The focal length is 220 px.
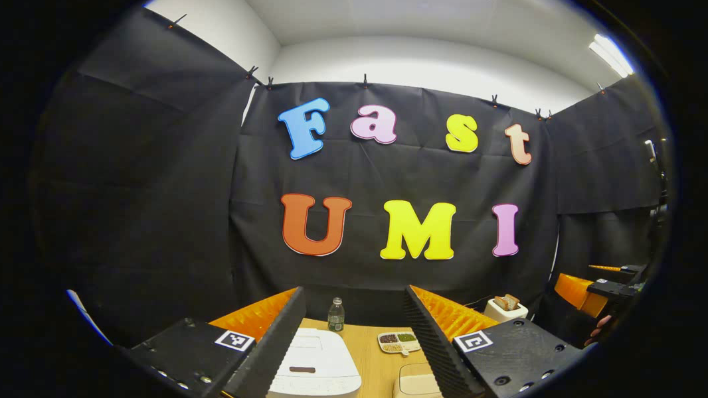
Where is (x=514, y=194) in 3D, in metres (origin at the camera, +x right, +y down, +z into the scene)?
(0.761, -0.020, 0.799)

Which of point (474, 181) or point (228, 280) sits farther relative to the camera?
point (474, 181)

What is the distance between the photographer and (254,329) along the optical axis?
7.8 cm

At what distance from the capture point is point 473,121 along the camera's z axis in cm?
90.3

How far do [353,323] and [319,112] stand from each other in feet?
3.689

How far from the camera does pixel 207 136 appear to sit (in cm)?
67.7

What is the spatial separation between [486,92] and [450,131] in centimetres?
53.4

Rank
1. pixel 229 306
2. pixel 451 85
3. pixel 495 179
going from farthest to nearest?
pixel 451 85
pixel 495 179
pixel 229 306

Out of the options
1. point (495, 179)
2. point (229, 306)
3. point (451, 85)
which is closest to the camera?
point (229, 306)

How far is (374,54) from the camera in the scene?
109.4 centimetres

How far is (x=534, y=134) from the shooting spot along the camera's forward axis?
80.7cm

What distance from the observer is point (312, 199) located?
89.0 cm

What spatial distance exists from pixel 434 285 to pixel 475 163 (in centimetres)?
66.6

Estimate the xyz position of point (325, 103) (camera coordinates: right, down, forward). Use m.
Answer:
(-0.149, -0.538, 0.953)

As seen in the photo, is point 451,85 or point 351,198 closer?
point 351,198

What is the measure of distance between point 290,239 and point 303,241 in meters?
0.057

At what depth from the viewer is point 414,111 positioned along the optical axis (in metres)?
0.924

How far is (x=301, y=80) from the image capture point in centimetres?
111.9

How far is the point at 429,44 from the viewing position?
107.5 centimetres

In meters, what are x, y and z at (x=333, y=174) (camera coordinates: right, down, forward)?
(-0.091, -0.119, 0.911)

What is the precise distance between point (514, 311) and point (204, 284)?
3.789 ft

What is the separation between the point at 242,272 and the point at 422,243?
2.658 ft

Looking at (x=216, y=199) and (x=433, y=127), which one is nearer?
(x=216, y=199)
